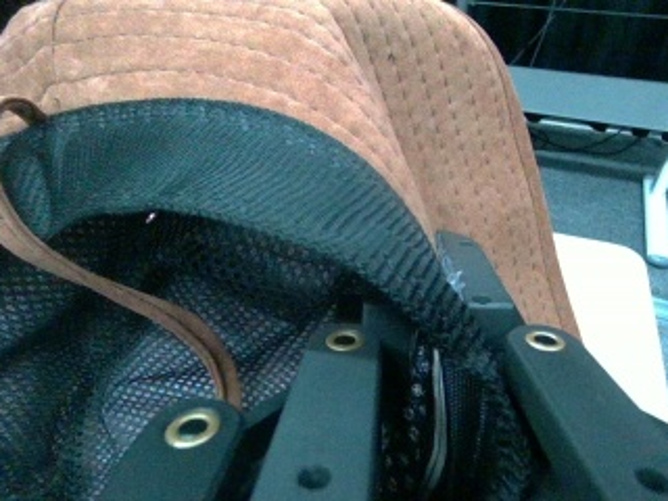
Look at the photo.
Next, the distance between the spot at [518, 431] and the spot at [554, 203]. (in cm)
165.4 centimetres
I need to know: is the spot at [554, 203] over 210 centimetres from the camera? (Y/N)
N
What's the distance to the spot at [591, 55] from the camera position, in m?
1.607 metres
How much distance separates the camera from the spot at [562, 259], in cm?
42.0 centimetres
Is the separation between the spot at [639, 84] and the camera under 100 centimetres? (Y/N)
N
